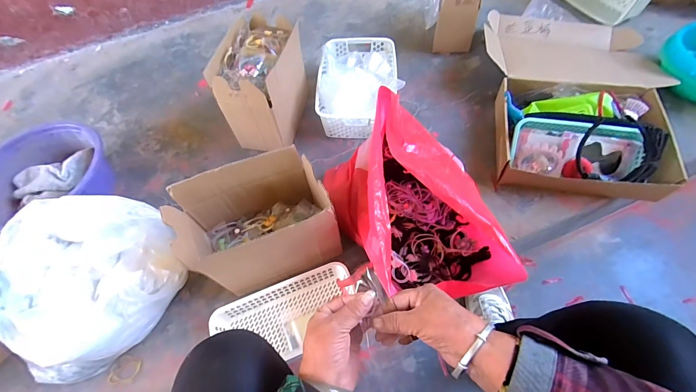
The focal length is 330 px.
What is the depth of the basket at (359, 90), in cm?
87.0
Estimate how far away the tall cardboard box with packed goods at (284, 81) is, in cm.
80.2
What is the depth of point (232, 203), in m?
0.52
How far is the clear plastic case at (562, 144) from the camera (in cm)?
68.8
